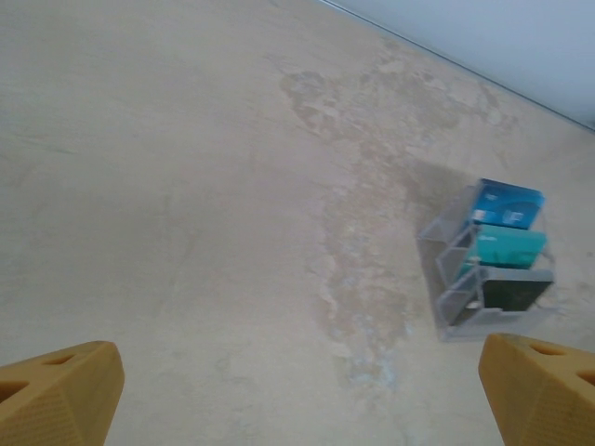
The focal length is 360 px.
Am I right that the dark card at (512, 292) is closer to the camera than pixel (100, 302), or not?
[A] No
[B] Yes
A
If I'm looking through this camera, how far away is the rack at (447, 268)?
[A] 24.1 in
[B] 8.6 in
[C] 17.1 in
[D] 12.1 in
D
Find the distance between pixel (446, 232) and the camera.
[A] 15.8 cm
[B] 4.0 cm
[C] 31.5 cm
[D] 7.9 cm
C
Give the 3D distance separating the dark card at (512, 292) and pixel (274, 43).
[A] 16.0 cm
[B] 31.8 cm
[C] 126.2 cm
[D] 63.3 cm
B
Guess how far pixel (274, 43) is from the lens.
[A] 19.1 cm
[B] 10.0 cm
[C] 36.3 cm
C
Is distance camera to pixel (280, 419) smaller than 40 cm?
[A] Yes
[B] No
A
